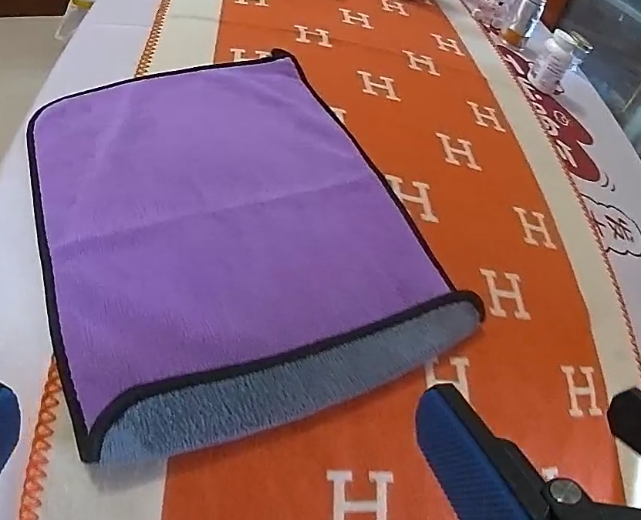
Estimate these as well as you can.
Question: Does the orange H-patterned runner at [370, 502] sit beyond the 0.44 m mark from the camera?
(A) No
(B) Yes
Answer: A

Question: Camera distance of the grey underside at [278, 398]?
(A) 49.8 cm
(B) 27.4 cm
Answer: B

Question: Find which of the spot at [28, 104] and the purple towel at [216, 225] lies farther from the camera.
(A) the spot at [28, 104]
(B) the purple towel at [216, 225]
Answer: A

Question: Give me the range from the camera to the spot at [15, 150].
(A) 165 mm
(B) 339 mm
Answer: B

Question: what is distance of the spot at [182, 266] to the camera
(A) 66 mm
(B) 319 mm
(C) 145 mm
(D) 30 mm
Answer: B

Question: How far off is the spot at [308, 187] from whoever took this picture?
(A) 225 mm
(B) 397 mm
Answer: B

